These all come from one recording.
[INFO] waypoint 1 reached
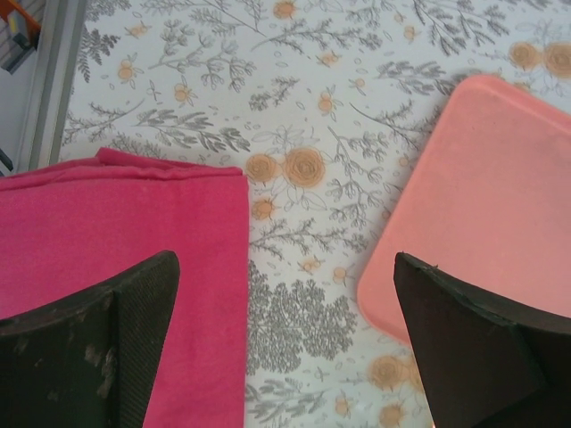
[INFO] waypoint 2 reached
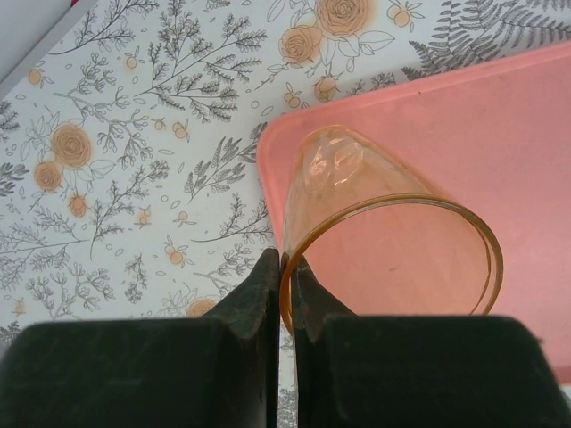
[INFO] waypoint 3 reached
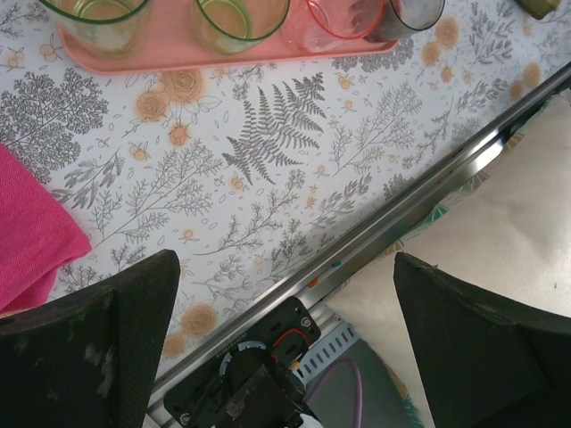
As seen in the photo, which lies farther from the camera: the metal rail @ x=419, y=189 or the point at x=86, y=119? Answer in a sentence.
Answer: Between the metal rail @ x=419, y=189 and the point at x=86, y=119, the object deeper in the scene is the metal rail @ x=419, y=189.
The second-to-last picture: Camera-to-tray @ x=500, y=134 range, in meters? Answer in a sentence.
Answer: From where the picture was taken, the tray @ x=500, y=134 is about 0.260 metres away.
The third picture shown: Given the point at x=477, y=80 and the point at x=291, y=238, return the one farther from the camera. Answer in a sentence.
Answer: Comparing the point at x=477, y=80 with the point at x=291, y=238, the object at greater depth is the point at x=477, y=80.
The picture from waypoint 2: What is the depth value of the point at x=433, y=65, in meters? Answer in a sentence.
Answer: The point at x=433, y=65 lies at roughly 0.258 metres from the camera.
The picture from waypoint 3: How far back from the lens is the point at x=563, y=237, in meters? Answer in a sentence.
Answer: Along the camera's viewing axis, the point at x=563, y=237 is 0.384 metres out.
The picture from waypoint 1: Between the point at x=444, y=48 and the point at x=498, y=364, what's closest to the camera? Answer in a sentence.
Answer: Of the point at x=444, y=48 and the point at x=498, y=364, the one in front from the camera's view is the point at x=498, y=364.
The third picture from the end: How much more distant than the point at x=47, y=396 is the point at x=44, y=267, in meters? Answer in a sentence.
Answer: Measured from the camera, the point at x=44, y=267 sits behind the point at x=47, y=396 by 0.190 metres.
